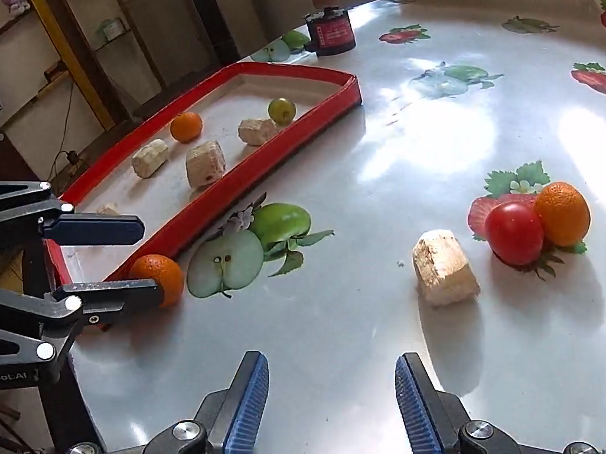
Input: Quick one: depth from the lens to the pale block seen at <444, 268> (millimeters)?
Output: 157 millimeters from the camera.
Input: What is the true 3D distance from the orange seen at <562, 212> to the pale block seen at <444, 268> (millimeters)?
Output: 75 millimeters
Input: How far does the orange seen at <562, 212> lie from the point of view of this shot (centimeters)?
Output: About 15.9 centimeters.
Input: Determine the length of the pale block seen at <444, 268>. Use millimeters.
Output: About 37 millimeters, I think.
